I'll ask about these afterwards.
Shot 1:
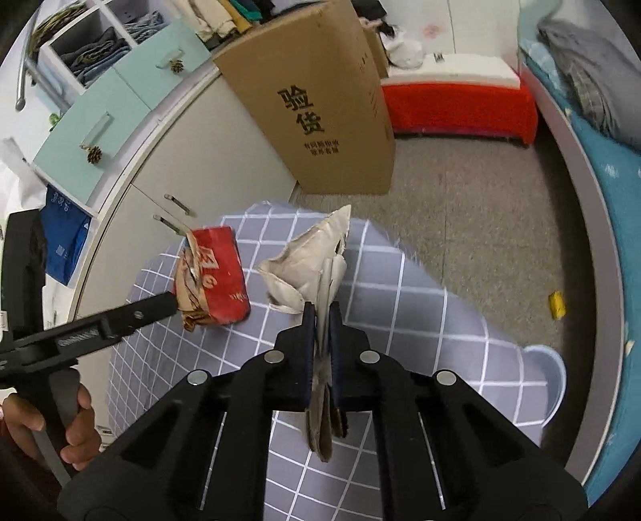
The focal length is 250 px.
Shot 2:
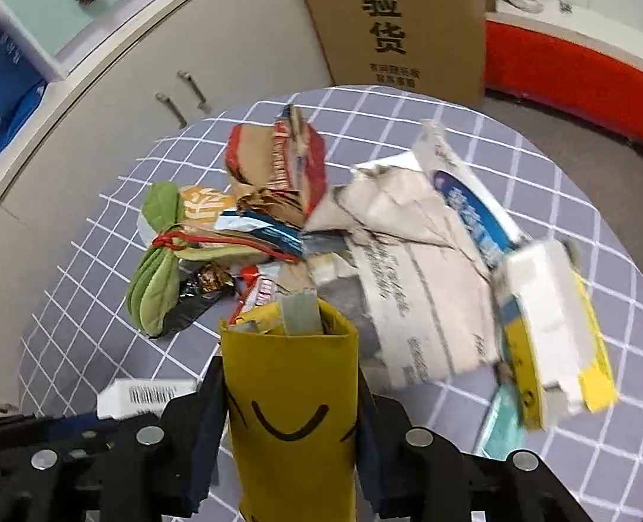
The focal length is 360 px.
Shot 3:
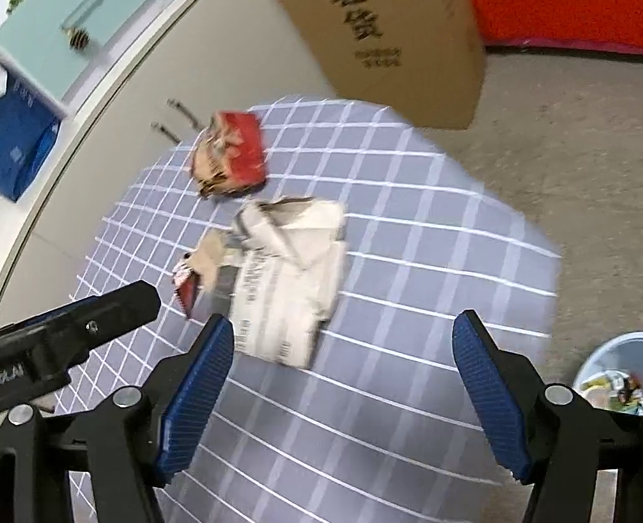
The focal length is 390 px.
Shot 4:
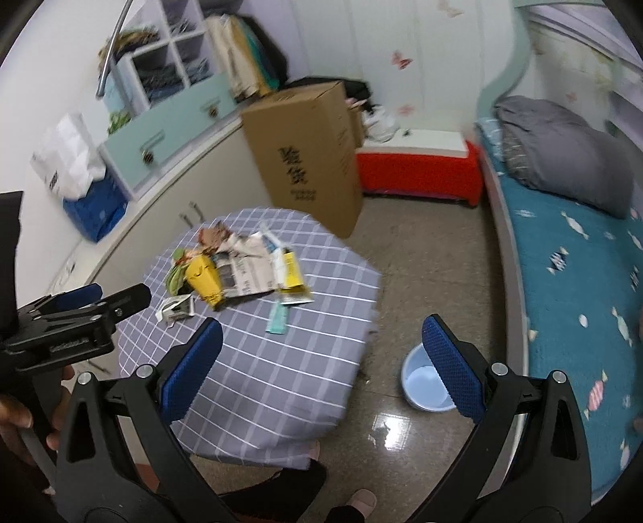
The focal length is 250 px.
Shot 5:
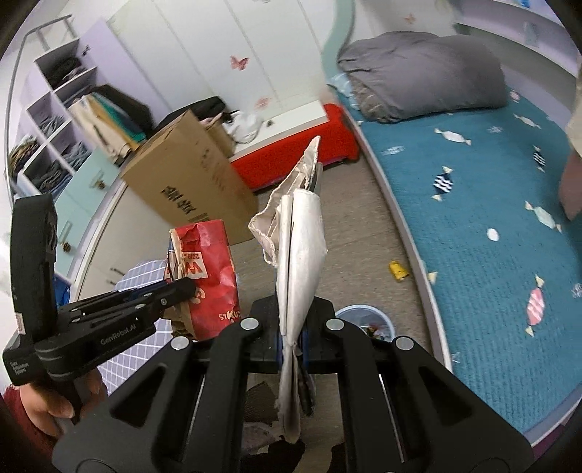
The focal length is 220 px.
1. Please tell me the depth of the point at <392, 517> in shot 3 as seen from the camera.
Maybe 21.6 cm.
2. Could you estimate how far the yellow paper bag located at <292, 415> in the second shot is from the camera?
The yellow paper bag located at <292, 415> in the second shot sits about 9.2 cm away.
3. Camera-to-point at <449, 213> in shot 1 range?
The point at <449, 213> in shot 1 sits about 93.5 cm away.
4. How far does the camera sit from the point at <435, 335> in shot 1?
Looks like 16.2 cm.
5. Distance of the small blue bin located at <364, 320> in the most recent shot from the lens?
Approximately 74.5 cm.
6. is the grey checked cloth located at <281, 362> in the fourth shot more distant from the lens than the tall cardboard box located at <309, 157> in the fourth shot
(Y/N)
N.
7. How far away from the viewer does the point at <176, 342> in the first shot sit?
I'd estimate 25.2 cm.
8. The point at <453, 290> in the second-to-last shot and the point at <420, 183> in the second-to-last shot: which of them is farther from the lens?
The point at <420, 183> in the second-to-last shot is further.
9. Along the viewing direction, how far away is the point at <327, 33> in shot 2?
That's 91.0 cm.
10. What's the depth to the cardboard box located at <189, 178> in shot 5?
Somewhere near 104.0 cm.
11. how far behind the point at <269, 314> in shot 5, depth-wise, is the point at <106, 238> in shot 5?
It's 74.1 cm farther away.
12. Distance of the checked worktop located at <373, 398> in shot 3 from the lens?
Somewhere near 25.9 cm.
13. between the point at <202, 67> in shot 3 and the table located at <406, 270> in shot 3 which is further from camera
It's the point at <202, 67> in shot 3.
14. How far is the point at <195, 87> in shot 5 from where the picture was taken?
Approximately 125.2 cm.
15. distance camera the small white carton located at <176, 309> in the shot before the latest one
It's roughly 41.6 cm from the lens.
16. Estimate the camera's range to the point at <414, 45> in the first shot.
That's 80.9 cm.
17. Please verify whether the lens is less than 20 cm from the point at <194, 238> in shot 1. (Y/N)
N.
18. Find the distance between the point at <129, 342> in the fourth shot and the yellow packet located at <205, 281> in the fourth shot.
Straight line: 28.1 cm.
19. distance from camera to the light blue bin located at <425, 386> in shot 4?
It's 79.9 cm away.
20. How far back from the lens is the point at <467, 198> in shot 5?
Approximately 54.4 cm.
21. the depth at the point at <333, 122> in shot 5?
Depth: 122.1 cm.
